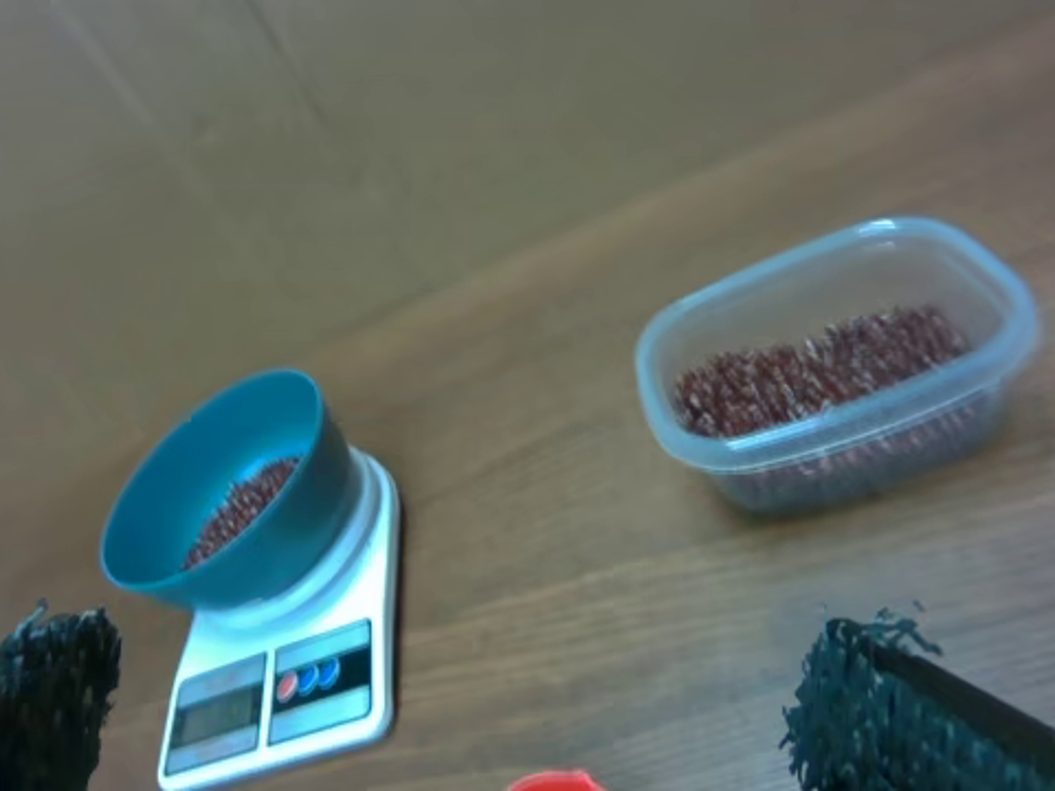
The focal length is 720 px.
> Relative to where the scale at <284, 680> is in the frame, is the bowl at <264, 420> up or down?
up
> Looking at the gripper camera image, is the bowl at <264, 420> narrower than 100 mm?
no
